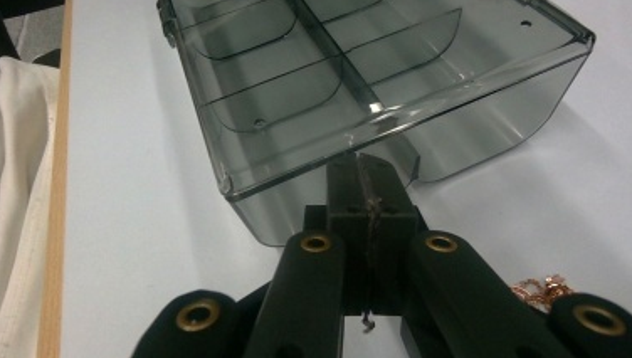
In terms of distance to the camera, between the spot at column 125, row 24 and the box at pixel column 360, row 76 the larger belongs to the spot at column 125, row 24.
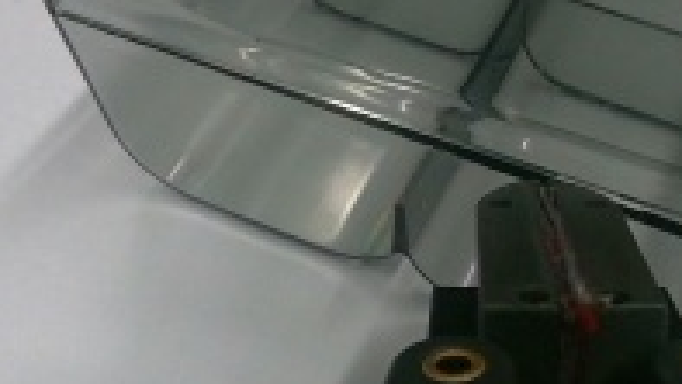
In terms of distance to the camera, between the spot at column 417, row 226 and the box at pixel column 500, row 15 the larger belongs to the box at pixel column 500, row 15.
